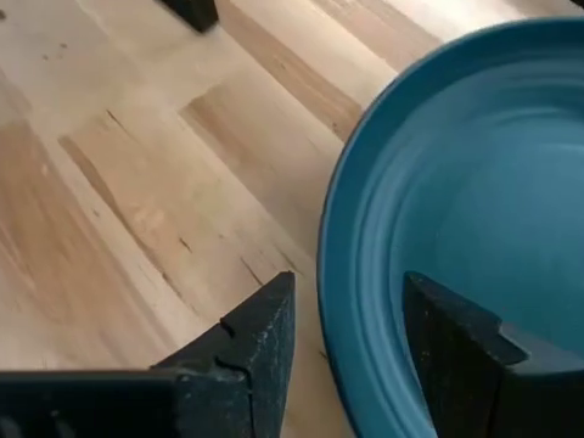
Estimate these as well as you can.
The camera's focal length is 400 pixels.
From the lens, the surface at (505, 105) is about 151 millimetres away.
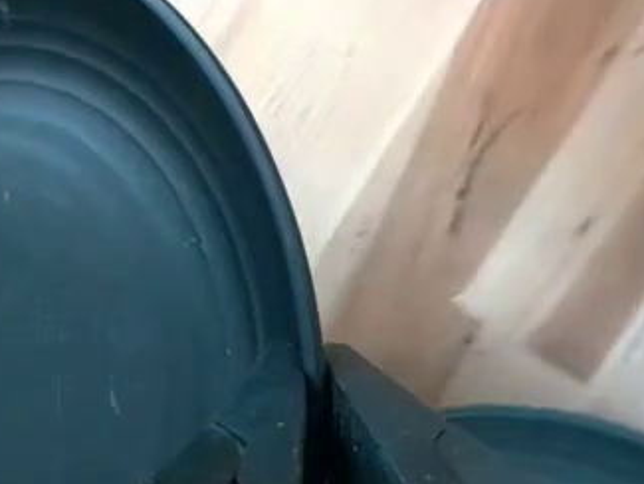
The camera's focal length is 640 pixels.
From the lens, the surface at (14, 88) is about 136 millimetres away.
